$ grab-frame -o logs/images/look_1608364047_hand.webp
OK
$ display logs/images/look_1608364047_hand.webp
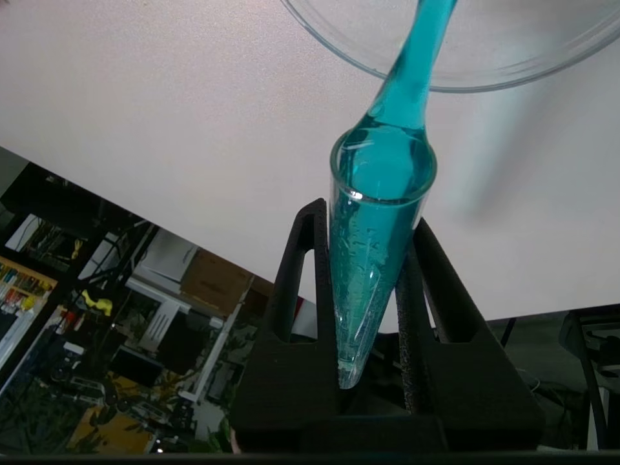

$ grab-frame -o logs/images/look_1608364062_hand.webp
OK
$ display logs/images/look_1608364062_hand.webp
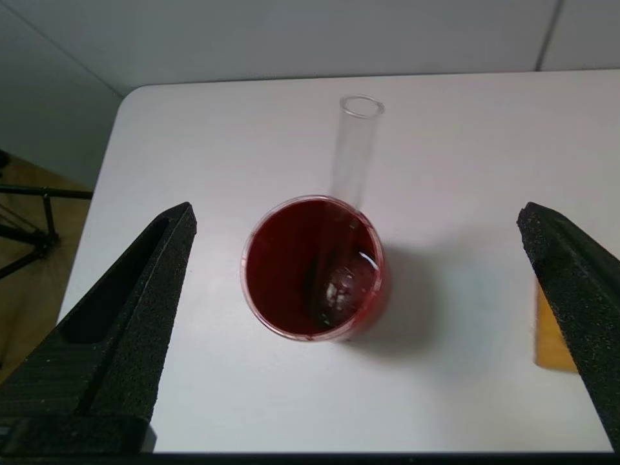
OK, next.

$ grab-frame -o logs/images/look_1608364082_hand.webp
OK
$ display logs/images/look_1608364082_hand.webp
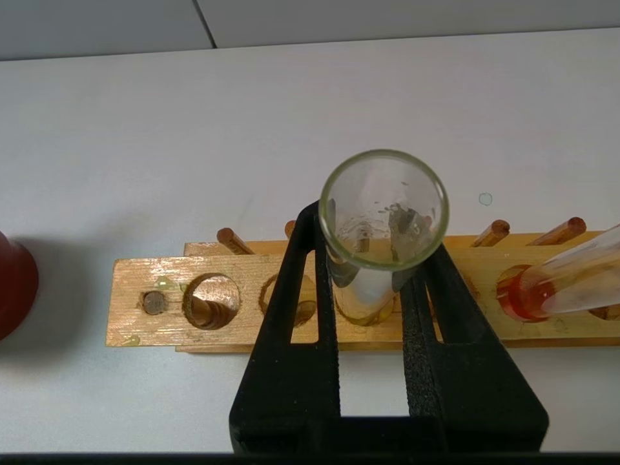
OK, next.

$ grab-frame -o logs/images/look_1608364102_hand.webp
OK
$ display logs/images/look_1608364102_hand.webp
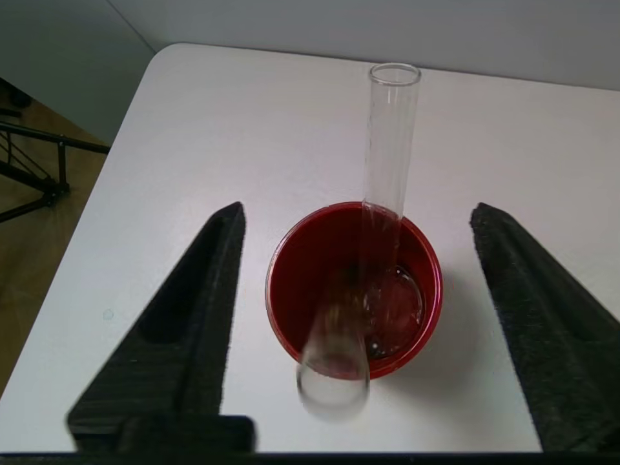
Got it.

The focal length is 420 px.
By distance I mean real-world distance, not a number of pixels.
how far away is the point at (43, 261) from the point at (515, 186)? approx. 1493 mm
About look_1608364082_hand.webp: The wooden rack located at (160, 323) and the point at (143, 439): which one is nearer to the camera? the wooden rack located at (160, 323)
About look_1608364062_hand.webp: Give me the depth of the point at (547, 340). approx. 261 mm
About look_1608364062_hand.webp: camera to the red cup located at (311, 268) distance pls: approx. 321 mm
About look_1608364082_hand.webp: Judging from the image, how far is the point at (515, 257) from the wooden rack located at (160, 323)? approx. 142 mm
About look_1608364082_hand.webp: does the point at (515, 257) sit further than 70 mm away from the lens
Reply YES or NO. YES
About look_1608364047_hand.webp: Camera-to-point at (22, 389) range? approx. 3033 mm
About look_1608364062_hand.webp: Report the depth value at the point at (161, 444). approx. 325 mm
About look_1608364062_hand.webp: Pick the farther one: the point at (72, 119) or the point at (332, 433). the point at (72, 119)
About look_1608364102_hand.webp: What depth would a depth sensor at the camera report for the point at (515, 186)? approx. 275 mm
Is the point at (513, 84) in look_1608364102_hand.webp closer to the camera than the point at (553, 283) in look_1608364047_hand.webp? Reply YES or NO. NO
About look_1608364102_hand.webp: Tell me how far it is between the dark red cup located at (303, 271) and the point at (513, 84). approx. 209 mm
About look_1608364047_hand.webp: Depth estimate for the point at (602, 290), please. approx. 235 mm
